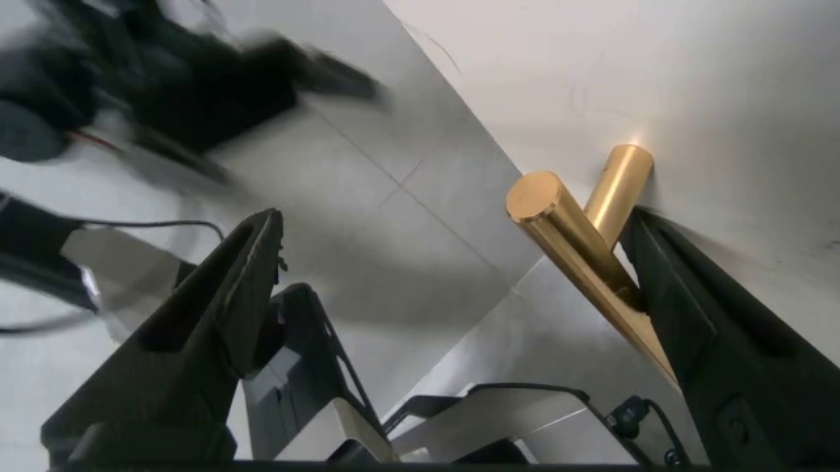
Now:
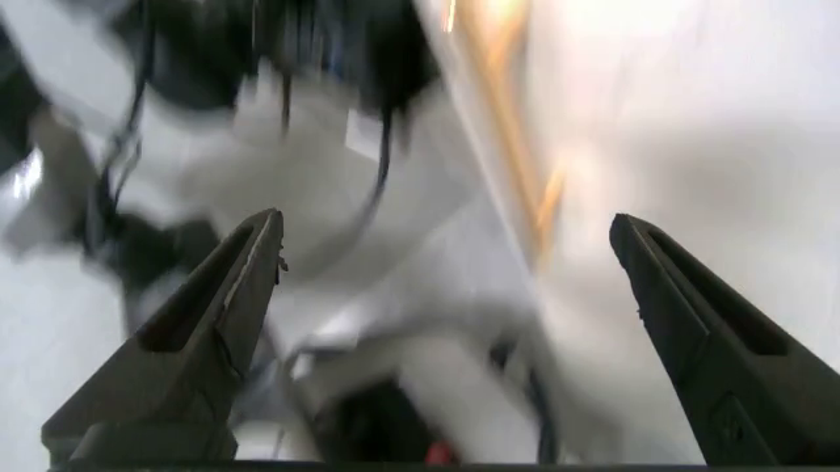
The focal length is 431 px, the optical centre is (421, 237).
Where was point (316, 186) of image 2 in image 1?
[449, 216]
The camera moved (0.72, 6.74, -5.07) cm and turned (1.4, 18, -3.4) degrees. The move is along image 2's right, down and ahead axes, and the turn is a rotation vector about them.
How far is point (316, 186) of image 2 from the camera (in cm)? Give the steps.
Match in image 1: (449, 216)
Lens distortion: small
Without the rotation = (449, 216) rotated by (-1.4, -18, 3.4) degrees = (312, 224)
Shift in y = 224 - 186 = 38 px
Pixels from centre = 224 - 237 = -13 px
Depth = (focal length * move down - pixels from centre * move ahead) / shift = (431 * 6.74 - (-13) * (-5.07)) / 38 = (2904.94 - 65.91) / 38 = 2839.03 / 38 = 74.7 cm
